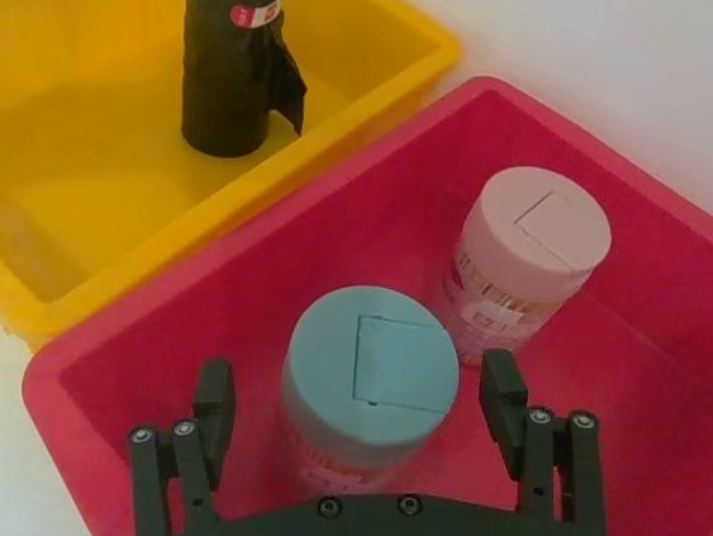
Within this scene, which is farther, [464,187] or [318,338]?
[464,187]

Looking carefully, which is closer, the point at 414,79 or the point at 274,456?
the point at 274,456

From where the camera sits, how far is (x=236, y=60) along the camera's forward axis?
26.3 centimetres

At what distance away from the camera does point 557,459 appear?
151 millimetres

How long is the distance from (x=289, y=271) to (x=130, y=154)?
0.131 m

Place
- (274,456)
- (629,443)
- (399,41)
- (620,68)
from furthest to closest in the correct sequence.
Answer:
1. (399,41)
2. (620,68)
3. (629,443)
4. (274,456)

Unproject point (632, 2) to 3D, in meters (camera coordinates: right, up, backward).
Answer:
(0.124, 0.119, -0.264)

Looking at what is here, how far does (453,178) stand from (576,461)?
0.194 m

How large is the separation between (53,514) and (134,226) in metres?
0.131

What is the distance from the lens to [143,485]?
0.454ft

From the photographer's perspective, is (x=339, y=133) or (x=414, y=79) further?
(x=414, y=79)

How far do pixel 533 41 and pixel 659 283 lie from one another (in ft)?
0.446

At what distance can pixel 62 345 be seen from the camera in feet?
0.549

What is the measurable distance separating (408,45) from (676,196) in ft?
0.497

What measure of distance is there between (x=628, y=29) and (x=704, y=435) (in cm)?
18.0

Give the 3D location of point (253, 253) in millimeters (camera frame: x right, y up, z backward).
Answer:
(-36, 5, -205)

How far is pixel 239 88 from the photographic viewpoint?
0.907 ft

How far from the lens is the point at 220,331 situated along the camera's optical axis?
0.223 metres

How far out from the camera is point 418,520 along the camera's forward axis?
0.364 feet

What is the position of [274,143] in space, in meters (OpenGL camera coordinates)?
(-0.046, 0.070, -0.329)

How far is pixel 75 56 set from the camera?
0.318m

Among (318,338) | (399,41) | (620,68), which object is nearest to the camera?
(318,338)

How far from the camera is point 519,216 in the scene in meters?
0.215
